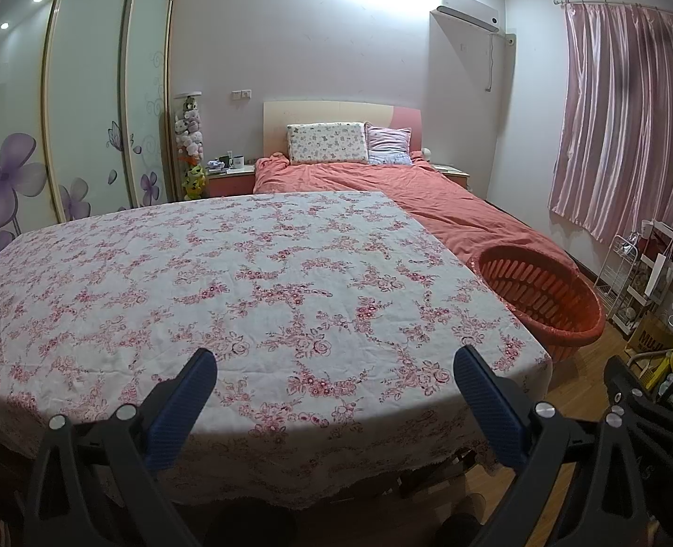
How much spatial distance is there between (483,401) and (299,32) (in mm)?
2793

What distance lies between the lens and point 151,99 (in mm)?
1576

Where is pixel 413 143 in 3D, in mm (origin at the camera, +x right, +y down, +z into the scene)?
(740, -1246, 2512)

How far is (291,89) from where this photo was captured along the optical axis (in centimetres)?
212.9

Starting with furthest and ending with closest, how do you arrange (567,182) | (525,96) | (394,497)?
(525,96)
(567,182)
(394,497)

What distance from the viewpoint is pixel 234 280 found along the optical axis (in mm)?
353

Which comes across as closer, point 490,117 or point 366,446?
point 366,446

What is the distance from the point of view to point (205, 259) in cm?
39.7

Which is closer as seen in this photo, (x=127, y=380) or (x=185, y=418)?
(x=185, y=418)

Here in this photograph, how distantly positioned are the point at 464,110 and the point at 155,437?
132.15 inches

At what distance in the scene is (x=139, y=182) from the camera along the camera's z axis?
1.59 meters

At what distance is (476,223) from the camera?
1299 millimetres

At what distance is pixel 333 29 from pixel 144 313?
8.971 ft

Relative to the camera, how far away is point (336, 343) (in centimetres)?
27.2

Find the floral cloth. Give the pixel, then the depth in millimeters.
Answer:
(198, 257), 398 millimeters

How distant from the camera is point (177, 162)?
2.12 metres

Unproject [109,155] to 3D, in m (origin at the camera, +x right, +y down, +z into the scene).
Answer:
(-1.310, -0.682, 1.182)

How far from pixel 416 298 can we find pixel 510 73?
138.49 inches
